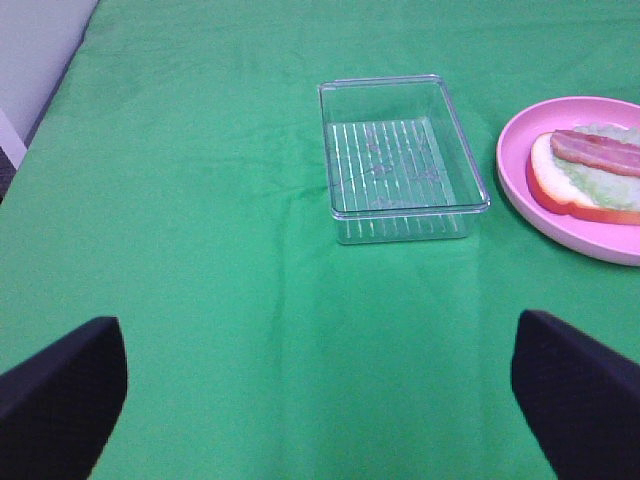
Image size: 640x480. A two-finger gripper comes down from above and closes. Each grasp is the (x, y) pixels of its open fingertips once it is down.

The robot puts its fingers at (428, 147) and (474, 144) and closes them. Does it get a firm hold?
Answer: Yes

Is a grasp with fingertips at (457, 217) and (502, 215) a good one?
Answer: No

